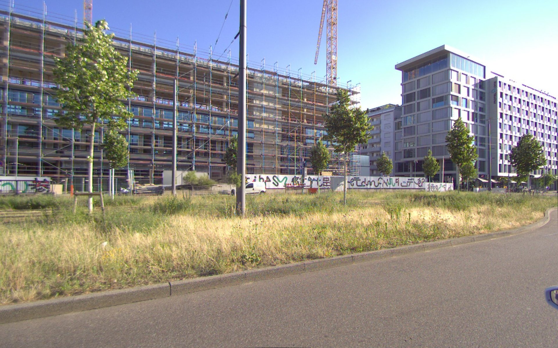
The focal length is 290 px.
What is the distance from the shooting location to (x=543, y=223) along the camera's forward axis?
10.2m

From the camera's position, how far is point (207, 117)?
45280 mm

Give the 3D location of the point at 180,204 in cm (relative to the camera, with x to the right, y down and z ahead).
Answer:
(-429, 118, 1223)

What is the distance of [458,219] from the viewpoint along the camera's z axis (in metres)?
8.72

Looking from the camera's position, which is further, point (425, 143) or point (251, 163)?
point (425, 143)

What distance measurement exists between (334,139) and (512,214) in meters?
7.88

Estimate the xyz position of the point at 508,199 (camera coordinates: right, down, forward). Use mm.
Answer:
(12754, 1293, 16077)

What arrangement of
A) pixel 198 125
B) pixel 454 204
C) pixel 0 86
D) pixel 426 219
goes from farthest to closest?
pixel 198 125 → pixel 0 86 → pixel 454 204 → pixel 426 219

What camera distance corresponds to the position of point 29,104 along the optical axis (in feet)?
112

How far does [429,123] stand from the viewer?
76244 millimetres

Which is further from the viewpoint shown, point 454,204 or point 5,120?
point 5,120

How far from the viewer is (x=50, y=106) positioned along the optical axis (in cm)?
3482

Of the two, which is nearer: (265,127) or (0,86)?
(0,86)

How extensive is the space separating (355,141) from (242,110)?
215 inches

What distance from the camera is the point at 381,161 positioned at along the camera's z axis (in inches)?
1451

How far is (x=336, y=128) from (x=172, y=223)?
8483 mm

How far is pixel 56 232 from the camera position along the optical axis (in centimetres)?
648

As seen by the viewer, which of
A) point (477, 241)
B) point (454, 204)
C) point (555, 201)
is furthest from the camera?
point (555, 201)

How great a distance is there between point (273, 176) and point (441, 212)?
34747mm

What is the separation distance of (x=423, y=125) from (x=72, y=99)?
8365 centimetres

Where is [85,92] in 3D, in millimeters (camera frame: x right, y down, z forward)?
(-5639, -2318, 8256)

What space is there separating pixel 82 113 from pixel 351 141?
10.4 metres

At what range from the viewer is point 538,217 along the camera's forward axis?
10.7m
